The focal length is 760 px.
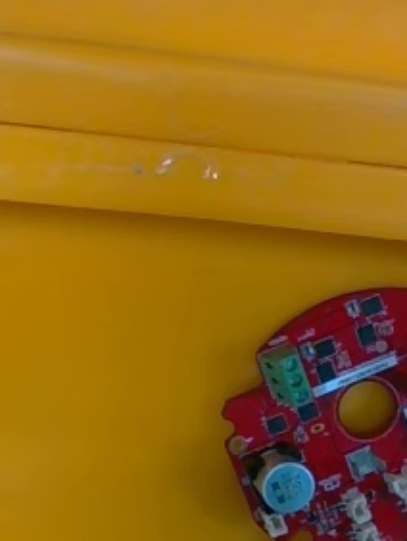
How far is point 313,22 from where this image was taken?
22.2 cm

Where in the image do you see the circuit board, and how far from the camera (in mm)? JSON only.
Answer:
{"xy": [371, 426], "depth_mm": 247}

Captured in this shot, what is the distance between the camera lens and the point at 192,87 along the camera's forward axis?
15.5 centimetres

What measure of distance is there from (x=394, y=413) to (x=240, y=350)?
2.06 inches

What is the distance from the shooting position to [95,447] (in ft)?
0.775

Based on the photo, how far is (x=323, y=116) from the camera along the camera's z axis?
6.36 inches

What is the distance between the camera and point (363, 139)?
165 millimetres

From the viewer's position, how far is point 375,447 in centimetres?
24.3

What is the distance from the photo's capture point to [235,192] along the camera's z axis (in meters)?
0.162

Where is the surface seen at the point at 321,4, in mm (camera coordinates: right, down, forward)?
(31, -72, 222)

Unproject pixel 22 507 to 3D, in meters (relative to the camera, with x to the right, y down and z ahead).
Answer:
(-0.059, 0.078, 0.236)

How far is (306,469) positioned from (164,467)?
46 mm

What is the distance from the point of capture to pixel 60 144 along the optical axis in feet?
0.496

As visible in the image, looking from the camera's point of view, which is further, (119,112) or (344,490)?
(344,490)

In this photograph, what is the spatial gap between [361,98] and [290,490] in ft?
0.387

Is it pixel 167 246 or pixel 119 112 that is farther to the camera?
pixel 167 246

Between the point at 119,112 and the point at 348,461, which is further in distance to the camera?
the point at 348,461

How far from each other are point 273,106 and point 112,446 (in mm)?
126
